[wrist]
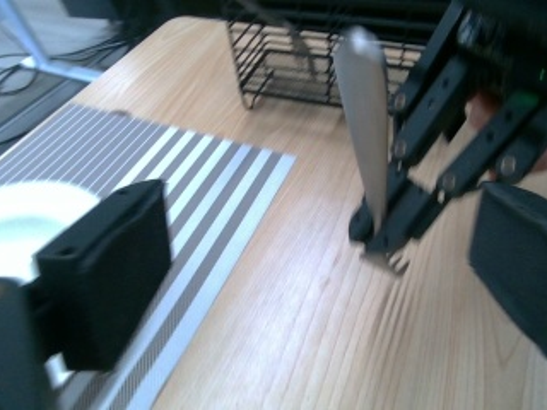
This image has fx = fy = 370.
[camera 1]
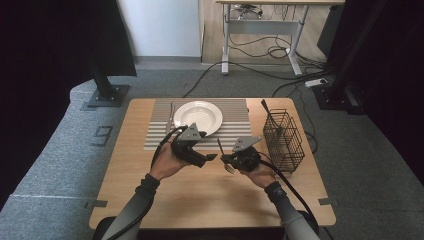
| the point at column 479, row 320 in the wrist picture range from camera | 240 millimetres |
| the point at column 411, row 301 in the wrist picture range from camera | 254 millimetres |
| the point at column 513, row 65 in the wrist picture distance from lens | 142 millimetres |
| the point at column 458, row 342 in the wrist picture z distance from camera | 233 millimetres |
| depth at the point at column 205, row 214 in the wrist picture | 327 millimetres |
